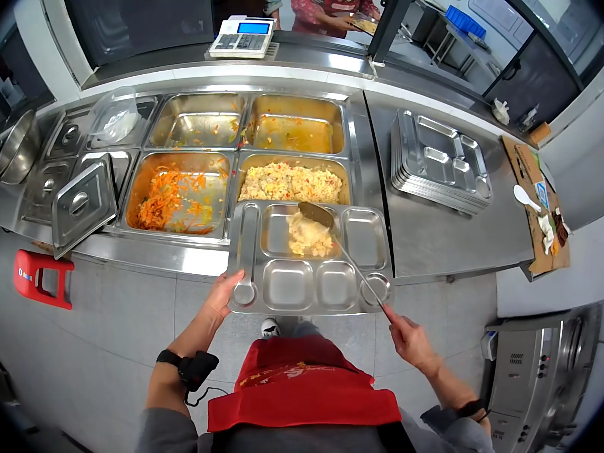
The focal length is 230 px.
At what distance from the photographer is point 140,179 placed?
0.602 m

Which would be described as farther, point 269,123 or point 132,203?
point 269,123

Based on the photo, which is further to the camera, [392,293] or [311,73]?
[311,73]

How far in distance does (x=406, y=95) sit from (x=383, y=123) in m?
0.215

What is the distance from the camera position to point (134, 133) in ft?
2.024

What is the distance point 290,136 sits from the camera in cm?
77.5

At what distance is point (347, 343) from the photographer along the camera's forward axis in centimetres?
133.7

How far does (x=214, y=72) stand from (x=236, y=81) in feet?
0.343

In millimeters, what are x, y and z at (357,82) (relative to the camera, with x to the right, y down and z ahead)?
(220, -560, 761)

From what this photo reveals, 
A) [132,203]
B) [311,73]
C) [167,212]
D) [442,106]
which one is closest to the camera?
[132,203]

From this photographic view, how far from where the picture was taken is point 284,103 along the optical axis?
75.4 centimetres

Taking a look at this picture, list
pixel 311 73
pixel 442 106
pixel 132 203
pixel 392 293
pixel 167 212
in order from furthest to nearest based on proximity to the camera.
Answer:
1. pixel 442 106
2. pixel 311 73
3. pixel 167 212
4. pixel 132 203
5. pixel 392 293

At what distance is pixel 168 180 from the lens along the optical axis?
2.193ft

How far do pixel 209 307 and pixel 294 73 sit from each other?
0.823 metres

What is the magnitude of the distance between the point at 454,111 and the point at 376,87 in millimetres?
473

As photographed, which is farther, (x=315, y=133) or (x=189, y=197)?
(x=315, y=133)

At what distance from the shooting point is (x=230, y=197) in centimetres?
58.8

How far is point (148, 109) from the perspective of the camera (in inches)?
26.53

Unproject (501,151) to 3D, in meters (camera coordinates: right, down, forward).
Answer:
(1.433, -0.509, 1.135)

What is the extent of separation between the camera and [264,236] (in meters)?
0.527

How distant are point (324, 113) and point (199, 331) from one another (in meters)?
0.773

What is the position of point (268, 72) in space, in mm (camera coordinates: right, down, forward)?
(-129, -575, 725)

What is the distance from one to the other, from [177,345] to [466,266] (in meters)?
0.815
